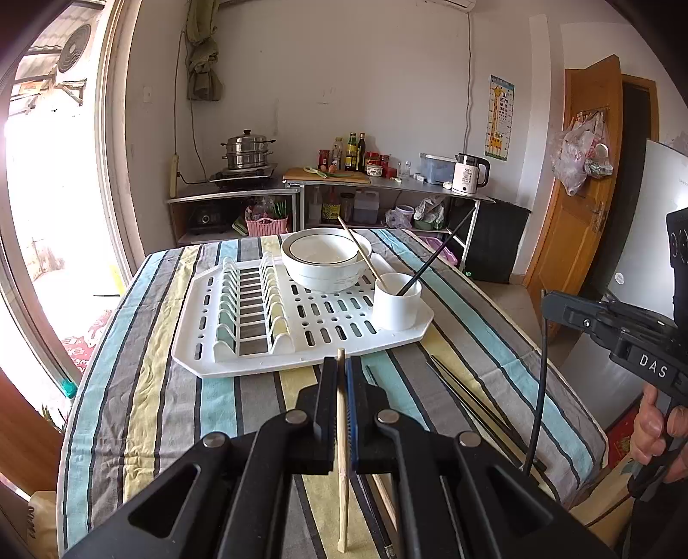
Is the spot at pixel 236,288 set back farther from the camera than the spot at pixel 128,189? no
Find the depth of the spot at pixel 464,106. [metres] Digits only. 1.343
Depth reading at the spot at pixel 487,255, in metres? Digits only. 1.812
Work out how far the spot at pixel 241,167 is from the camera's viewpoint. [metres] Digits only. 1.222
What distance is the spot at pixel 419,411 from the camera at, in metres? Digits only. 0.278
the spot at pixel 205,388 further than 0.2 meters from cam yes
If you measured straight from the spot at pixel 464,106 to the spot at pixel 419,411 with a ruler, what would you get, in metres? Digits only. 1.960
